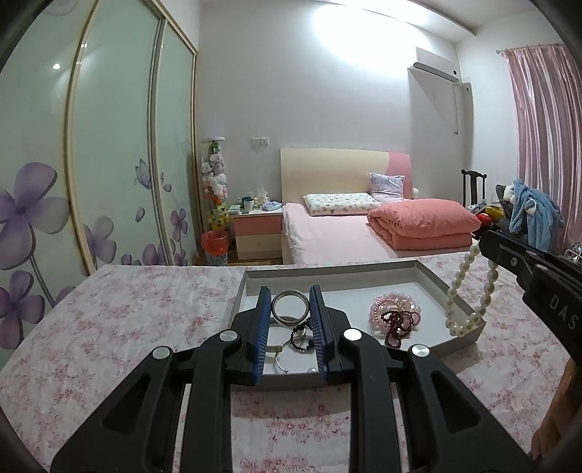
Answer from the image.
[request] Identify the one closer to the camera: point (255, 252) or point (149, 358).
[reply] Point (149, 358)
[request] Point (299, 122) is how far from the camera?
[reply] 210 centimetres
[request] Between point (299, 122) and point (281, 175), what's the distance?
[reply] 61 centimetres
